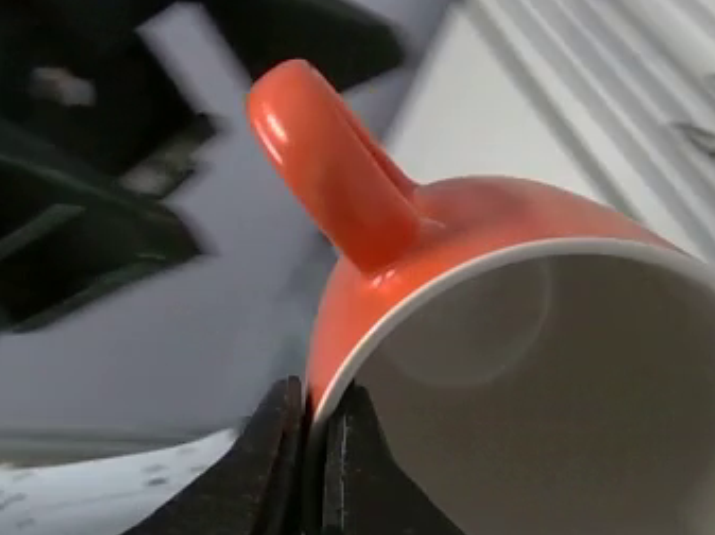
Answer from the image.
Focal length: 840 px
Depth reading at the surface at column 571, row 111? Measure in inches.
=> 23.2 inches.
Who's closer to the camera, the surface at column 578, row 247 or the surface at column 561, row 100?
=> The surface at column 578, row 247.
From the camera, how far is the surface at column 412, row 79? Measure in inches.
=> 30.9 inches.
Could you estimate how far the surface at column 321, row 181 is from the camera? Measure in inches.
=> 5.0 inches.
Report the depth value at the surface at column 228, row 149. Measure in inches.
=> 30.5 inches.
